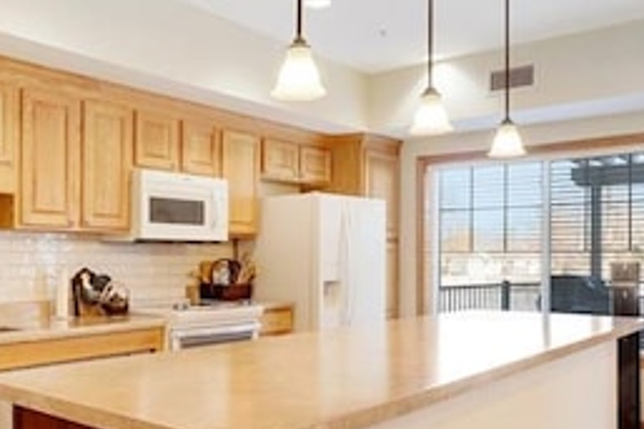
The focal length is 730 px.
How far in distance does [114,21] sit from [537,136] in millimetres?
3256

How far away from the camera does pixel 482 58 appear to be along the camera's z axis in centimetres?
519

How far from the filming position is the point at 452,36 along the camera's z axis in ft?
15.8

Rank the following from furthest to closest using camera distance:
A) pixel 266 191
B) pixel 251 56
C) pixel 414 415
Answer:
pixel 266 191
pixel 251 56
pixel 414 415

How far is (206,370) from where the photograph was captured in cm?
190

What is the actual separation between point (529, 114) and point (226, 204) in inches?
82.4

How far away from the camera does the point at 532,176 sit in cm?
575

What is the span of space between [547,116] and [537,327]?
2.33 m

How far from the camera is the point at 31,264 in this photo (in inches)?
152

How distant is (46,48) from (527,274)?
12.8 ft

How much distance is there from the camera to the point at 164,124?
4335mm

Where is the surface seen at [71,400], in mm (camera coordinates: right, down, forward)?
(-530, 391, 1449)

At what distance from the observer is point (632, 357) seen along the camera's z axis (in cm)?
490

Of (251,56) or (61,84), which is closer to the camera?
(61,84)

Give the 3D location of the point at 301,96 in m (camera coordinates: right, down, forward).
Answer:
(-0.08, -0.39, 2.47)

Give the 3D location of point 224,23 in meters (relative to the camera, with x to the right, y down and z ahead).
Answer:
(-0.60, -1.12, 4.34)

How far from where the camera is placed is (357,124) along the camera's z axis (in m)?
5.49

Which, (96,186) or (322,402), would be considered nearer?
(322,402)

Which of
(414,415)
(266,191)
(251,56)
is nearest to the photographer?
(414,415)

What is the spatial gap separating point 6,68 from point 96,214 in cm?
91

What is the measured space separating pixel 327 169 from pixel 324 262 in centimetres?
111

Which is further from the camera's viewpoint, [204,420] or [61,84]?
[61,84]

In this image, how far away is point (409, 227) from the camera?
6159 mm
